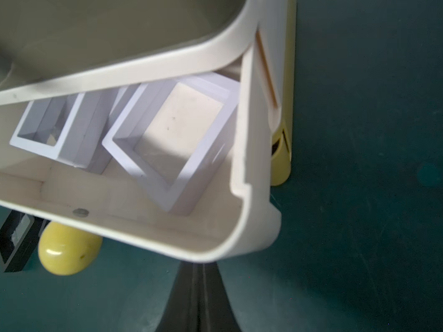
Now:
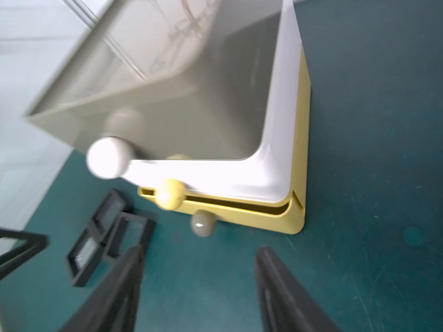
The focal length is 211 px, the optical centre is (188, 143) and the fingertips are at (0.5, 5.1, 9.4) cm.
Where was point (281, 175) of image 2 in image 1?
[270, 99]
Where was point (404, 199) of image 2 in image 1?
[416, 129]
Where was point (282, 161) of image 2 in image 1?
[272, 75]
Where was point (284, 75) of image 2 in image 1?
out of view
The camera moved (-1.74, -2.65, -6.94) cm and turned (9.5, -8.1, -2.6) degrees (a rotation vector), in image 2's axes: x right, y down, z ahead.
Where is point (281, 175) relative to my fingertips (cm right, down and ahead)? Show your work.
Match in image 1: (270, 99)
Lens distortion: small, but non-square pixels can throw off triangulation
Depth by eye: about 15.3 cm
Right of the camera = (x - centre x) * depth / focal length = (281 - 188) * 15.3 / 211 = 6.7 cm
Down from the camera = (y - centre y) * depth / focal length = (175 - 143) * 15.3 / 211 = 2.3 cm
From the fingertips = (right, down, depth) - fingertips = (6.7, 2.3, 15.3) - (0.5, 5.1, 9.4) = (6.2, -2.8, 5.9) cm
Would the fingertips close on that exact spot? no
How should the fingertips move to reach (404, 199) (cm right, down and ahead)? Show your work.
Match in image 1: (416, 129)
Lens distortion: small
Without the rotation = (416, 129) rotated by (-9.5, 8.1, 2.6) degrees = (495, 178)
Disparity in x = 495 - 404 = 91 px
Pixels from centre = 495 - 188 = 307 px
Depth = (focal length * move right - pixels from centre * move ahead) / disparity = (211 * (-1.74) - 307 * (-6.94)) / 91 = (-367.14 - (-2130.58)) / 91 = 1763.44 / 91 = 19.4 cm
Right of the camera: about 19.9 cm
Down from the camera: about 4.8 cm
From the fingertips = (right, down, depth) - fingertips = (19.9, 4.8, 19.4) - (0.5, 5.1, 9.4) = (19.4, -0.3, 10.0) cm
Would the fingertips close on that exact spot? no
